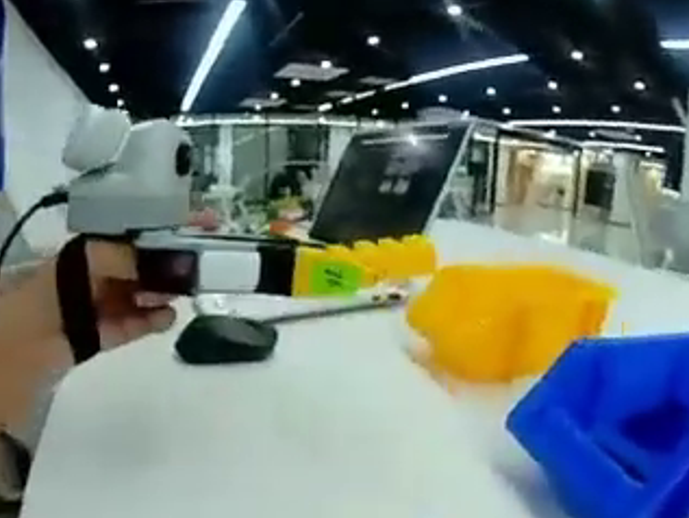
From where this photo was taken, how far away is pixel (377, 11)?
~399.7 cm

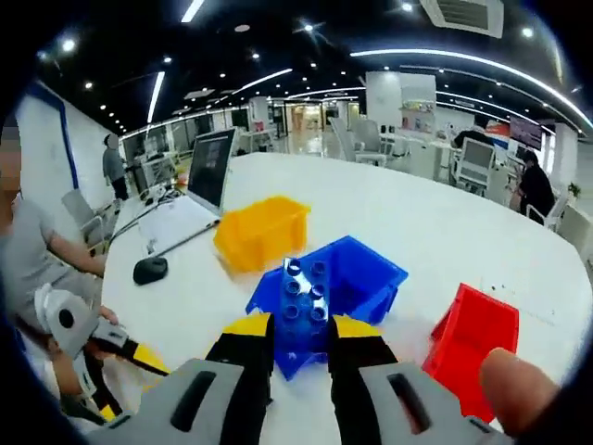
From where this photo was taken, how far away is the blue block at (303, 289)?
~11.5 cm

